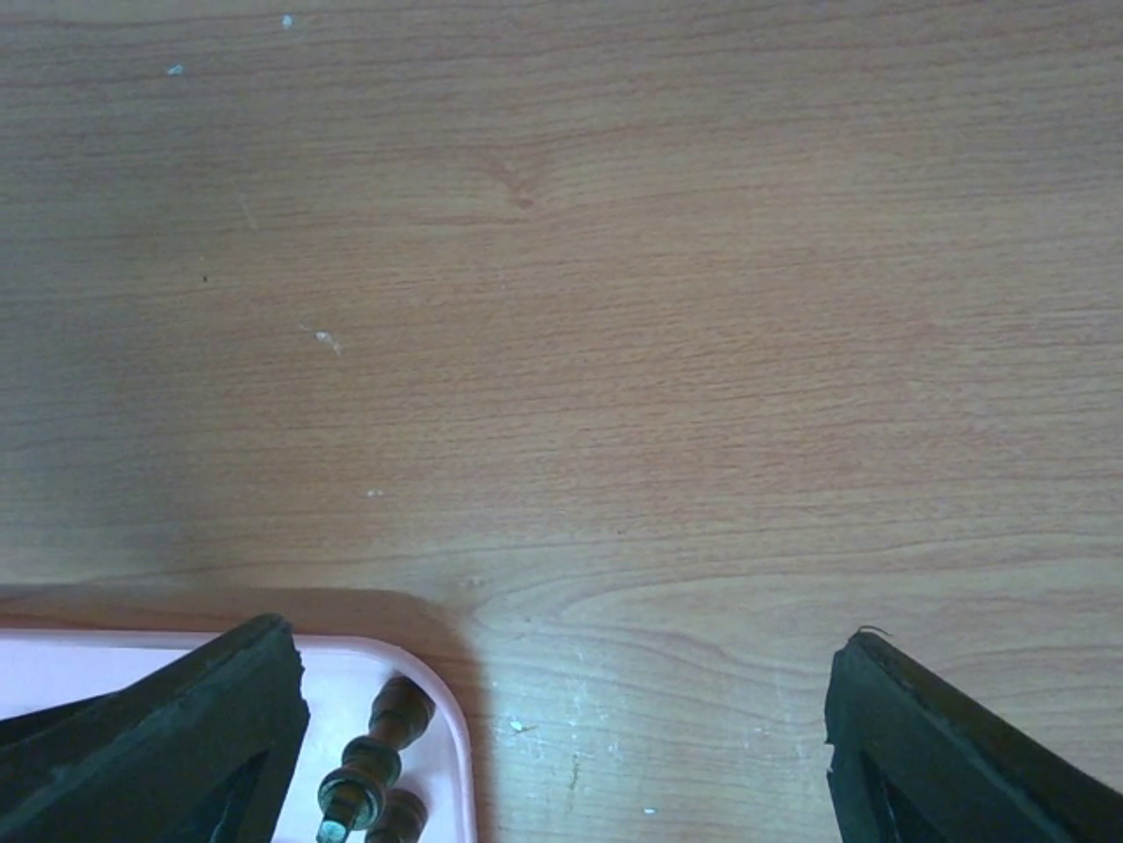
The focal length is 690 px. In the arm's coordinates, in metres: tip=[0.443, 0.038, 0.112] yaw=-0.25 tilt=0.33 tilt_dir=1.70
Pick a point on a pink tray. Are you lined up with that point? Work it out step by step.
Pink tray: pixel (48, 668)
Spot straight below the gripper: (616, 489)
Gap right in the image ≈ -0.187 m
Gap up in the image ≈ -0.068 m
Image right, in the arm's axes = (cos(yaw), sin(yaw)) = (cos(-0.25), sin(-0.25)) = (0.969, -0.247)
Image up, in the arm's axes = (-sin(yaw), cos(yaw)) = (0.247, 0.969)
Move = gap right × image right + gap up × image up = -0.187 × (0.969, -0.247) + (-0.068) × (0.247, 0.969) = (-0.198, -0.020) m
New position = tip + move = (0.443, 0.038) + (-0.198, -0.020) = (0.245, 0.018) m
Distance to move = √((-0.198)² + (-0.020)²) = 0.199 m
Lined up (within 0.02 m)? 0.199 ≥ 0.02, so no
